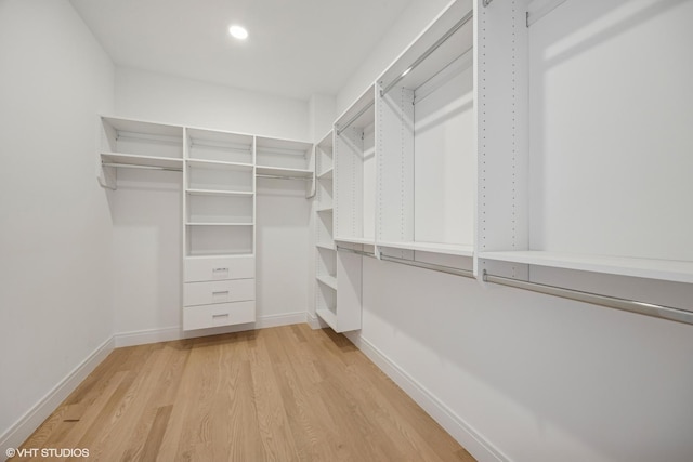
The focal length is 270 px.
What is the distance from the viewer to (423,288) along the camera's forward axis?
1.76 meters

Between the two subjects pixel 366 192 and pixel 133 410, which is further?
pixel 366 192

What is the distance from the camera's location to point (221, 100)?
2986 millimetres

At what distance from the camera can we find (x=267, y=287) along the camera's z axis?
3176 millimetres

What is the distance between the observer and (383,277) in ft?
7.23

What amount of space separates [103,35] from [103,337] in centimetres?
259

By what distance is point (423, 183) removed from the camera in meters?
1.72

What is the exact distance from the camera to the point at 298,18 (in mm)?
2043

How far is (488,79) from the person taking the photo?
3.38 feet

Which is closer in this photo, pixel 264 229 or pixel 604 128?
pixel 604 128

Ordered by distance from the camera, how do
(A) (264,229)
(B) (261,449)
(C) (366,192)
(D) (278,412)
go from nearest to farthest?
(B) (261,449), (D) (278,412), (C) (366,192), (A) (264,229)

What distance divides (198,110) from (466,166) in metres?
2.82

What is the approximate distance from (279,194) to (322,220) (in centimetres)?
61

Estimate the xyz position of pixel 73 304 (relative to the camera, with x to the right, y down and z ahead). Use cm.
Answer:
(-201, 54, 199)

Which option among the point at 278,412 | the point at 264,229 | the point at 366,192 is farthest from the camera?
the point at 264,229

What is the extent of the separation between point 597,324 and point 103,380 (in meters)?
3.06

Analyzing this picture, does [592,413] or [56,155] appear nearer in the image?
[592,413]

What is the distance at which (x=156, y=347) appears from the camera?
2643 mm

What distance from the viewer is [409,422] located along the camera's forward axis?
5.28ft

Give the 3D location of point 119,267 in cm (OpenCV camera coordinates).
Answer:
(-223, 36, 266)

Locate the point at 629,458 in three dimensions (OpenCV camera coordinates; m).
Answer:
(0.88, 0.71, 0.84)

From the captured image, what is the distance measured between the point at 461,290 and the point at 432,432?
2.73 feet

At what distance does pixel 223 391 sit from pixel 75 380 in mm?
1098
